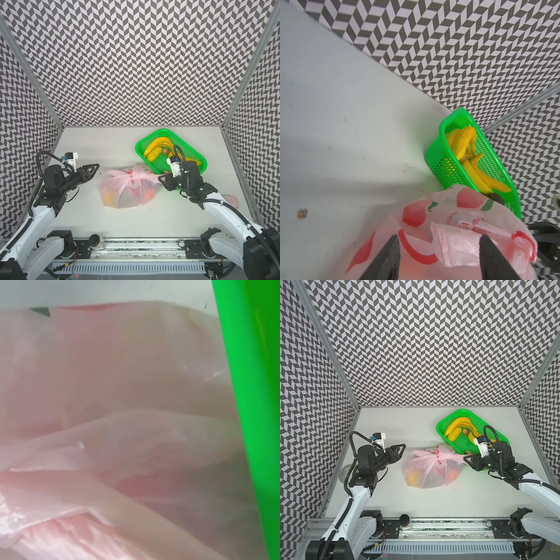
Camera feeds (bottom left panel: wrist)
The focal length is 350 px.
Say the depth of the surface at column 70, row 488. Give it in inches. 5.0
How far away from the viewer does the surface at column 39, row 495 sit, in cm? 12.6
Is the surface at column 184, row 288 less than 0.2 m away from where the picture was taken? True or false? false
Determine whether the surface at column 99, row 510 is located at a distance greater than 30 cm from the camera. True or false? false
